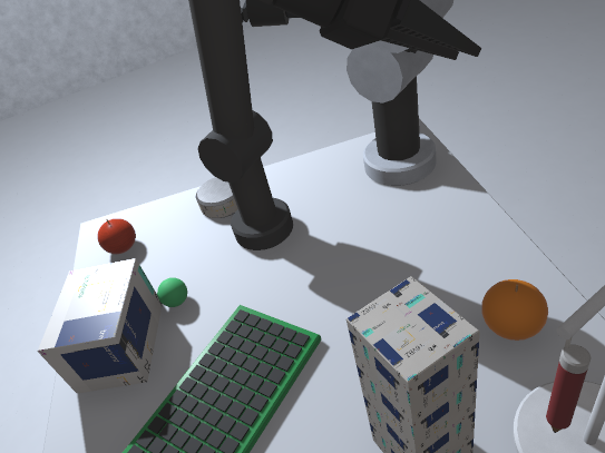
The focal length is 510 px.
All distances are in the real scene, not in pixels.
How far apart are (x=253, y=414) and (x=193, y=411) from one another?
74 mm

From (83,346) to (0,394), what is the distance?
1.163m

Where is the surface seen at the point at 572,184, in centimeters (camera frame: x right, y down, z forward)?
(88.1, -13.8, 168.1)

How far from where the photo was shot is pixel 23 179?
2471 mm

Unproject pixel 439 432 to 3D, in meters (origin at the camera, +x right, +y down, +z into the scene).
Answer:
(0.114, 0.172, 0.422)

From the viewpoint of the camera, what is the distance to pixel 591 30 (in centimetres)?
243.5

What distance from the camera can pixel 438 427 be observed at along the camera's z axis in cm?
41.6

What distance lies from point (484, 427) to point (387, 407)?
0.527 ft

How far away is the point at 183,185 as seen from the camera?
2.144 m

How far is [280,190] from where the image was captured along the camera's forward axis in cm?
89.9

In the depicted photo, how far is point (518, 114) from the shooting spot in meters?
2.041

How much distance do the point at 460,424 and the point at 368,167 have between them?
1.631 feet

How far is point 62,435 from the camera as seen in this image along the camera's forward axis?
1.997 ft

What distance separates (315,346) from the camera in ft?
2.065
